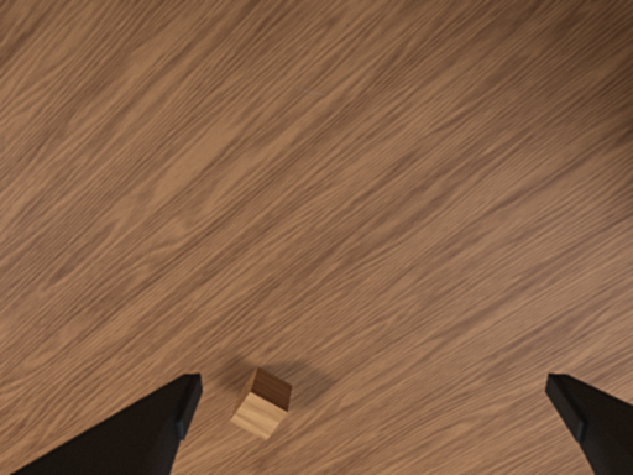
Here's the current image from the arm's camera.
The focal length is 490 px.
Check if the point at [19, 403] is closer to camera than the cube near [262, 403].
nope

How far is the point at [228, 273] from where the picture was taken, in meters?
0.349 m

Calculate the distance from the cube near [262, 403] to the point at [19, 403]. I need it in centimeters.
21.5 cm

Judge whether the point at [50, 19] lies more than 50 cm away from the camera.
nope

